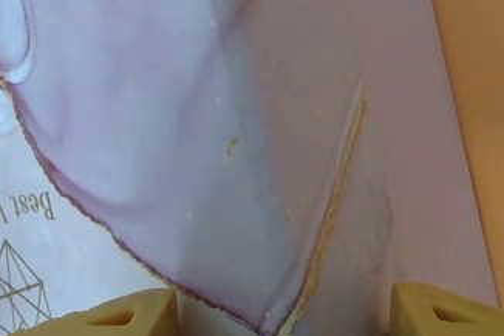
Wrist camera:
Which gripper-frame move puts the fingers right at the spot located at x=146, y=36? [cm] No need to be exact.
2 cm to the left, 4 cm up, 1 cm forward
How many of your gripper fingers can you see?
Two of my gripper fingers are visible.
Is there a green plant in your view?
No, there isn't.
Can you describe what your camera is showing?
I'm looking closely at a flat, marbled surface in pale purple, pink and grey, with irregular gold lines running across it. On the left is a white area with upside-down gold lettering and a geometric line drawing, and an orange surface shows along the right edge. My yellow gripper fingers are at the bottom, with nothing visibly held between them.
